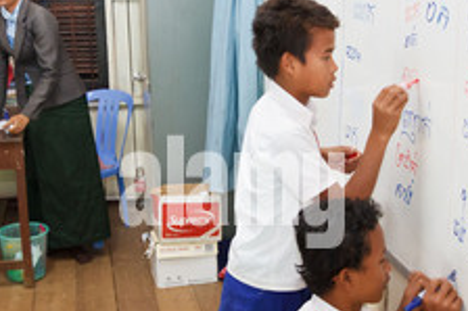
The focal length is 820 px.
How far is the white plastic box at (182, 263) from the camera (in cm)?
379.1
